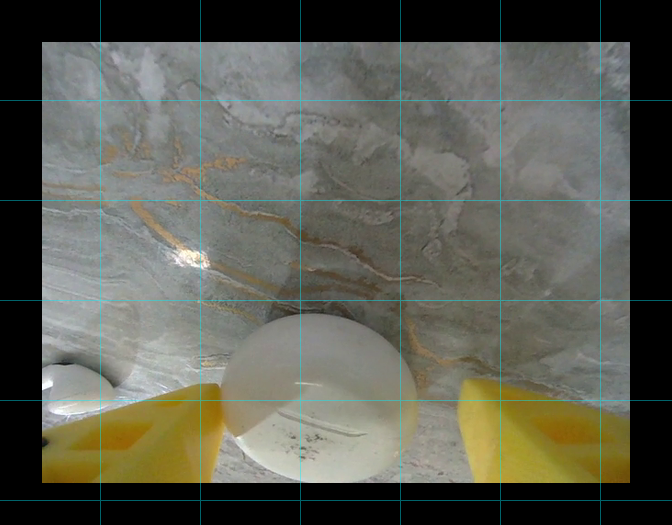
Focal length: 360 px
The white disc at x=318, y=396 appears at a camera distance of 77 millimeters.
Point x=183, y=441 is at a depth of 73 millimeters.
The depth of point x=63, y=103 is 74 millimeters.
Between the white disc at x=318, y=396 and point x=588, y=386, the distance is 72 millimeters.
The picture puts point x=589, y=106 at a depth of 64 millimeters.
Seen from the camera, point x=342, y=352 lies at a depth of 77 millimeters.
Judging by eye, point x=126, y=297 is 97 millimeters from the camera.
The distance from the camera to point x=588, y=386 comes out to 94 millimeters.
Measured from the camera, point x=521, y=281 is 82 millimeters away.
